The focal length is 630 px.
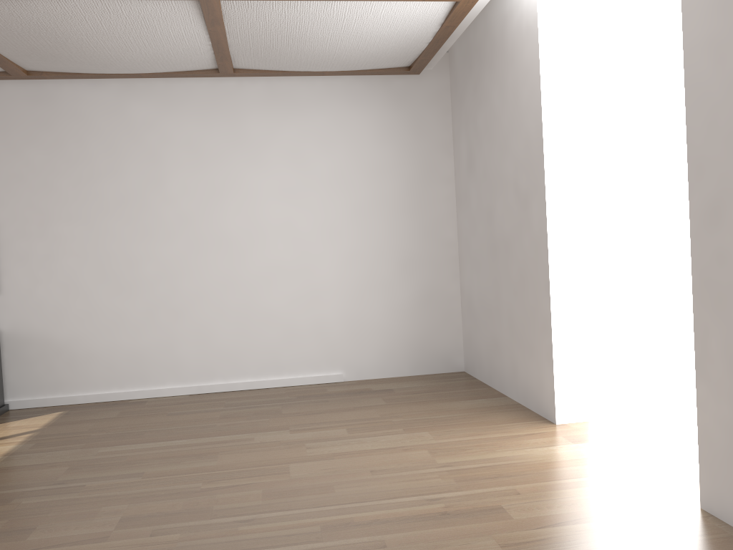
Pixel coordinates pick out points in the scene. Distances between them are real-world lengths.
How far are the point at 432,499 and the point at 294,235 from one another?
9.28 feet

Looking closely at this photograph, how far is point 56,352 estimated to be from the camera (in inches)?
187

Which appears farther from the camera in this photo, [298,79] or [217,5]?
[298,79]

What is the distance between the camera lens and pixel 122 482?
2967 millimetres

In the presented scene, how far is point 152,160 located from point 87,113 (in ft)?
1.88

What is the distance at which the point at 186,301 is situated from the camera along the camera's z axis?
487 centimetres

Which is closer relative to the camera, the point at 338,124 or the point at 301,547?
the point at 301,547

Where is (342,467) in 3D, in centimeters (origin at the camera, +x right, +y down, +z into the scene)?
(-11, 91, 301)

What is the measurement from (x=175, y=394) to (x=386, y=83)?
116 inches

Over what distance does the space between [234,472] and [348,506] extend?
0.74 metres

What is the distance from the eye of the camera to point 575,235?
3.52 metres

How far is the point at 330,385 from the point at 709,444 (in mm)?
3067

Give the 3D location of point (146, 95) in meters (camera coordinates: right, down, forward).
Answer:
(-1.66, -1.35, 4.79)

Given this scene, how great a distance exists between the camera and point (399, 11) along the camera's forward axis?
359cm

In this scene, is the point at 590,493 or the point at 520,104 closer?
the point at 590,493

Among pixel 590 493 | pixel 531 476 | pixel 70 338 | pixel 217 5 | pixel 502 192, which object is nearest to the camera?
pixel 590 493

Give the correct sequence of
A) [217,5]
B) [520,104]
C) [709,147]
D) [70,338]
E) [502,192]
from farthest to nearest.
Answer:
1. [70,338]
2. [502,192]
3. [520,104]
4. [217,5]
5. [709,147]

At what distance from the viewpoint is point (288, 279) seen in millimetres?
4983

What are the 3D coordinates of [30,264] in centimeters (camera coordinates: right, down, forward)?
(-249, -8, 470)

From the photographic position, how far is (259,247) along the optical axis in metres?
4.94

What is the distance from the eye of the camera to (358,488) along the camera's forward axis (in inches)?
108

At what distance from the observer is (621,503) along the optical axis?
2.43 meters

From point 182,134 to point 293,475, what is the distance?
295 centimetres
